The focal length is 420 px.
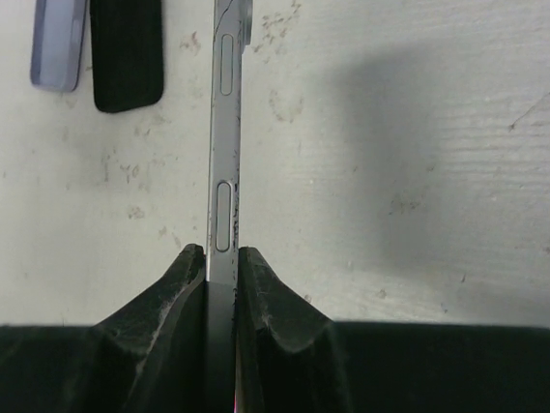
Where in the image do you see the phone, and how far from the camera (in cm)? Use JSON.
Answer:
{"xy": [225, 115], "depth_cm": 11.0}

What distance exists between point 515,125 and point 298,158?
105mm

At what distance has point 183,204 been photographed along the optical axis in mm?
294

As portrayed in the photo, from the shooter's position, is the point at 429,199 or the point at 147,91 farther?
the point at 147,91

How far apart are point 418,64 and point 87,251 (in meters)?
0.301

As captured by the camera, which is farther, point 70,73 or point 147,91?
point 70,73

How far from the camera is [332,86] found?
231mm

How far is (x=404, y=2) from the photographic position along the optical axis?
0.689 ft

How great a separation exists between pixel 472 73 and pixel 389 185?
0.061 meters

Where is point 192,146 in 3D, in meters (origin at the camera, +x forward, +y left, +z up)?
(0.288, 0.058, 0.042)

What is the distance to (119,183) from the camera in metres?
0.333

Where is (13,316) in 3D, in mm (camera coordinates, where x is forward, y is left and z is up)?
(444, 296, -125)

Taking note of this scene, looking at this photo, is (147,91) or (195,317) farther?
(147,91)

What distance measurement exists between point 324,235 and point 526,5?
0.447ft

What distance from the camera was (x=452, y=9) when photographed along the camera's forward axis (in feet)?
0.653

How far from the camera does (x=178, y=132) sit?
295 mm

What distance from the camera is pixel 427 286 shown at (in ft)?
0.681

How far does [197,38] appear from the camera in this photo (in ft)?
0.926
